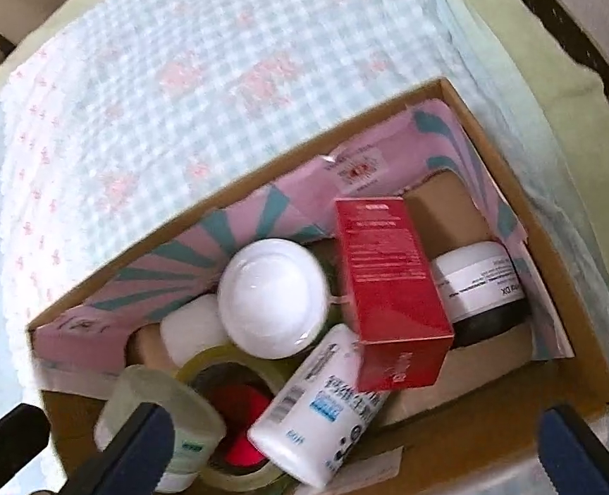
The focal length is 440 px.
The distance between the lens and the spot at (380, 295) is 7.4 inches.
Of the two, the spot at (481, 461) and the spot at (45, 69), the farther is the spot at (45, 69).
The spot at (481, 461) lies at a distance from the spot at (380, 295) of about 3.3 inches.
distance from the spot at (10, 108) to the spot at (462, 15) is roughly 23.5 inches
